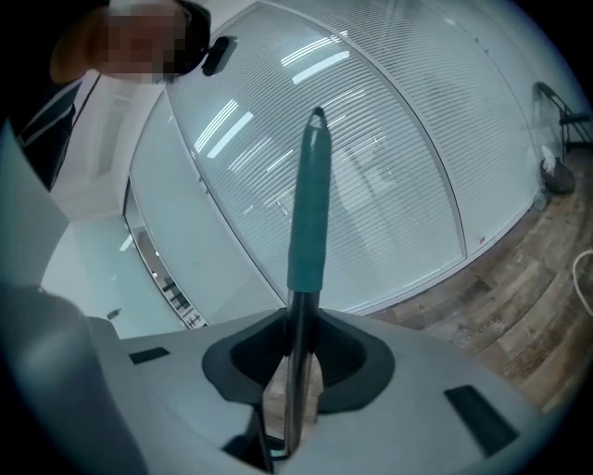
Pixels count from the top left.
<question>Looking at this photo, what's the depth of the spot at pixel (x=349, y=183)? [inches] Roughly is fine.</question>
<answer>about 21in</answer>
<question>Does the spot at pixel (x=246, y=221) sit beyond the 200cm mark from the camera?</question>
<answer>no</answer>
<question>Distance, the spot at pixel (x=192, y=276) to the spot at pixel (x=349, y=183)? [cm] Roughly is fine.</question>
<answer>about 131cm</answer>
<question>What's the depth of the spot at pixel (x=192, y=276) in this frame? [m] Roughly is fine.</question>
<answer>about 0.98m</answer>
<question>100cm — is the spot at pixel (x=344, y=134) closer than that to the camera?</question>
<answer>yes</answer>
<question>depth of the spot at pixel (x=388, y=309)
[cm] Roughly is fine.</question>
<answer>about 60cm</answer>
